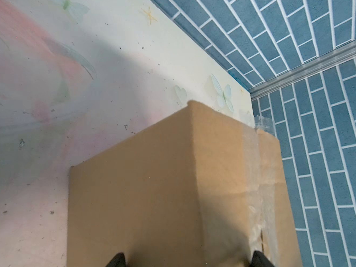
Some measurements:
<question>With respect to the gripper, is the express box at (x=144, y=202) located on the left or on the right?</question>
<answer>Left.</answer>
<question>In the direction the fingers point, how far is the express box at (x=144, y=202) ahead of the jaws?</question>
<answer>10 millimeters.</answer>
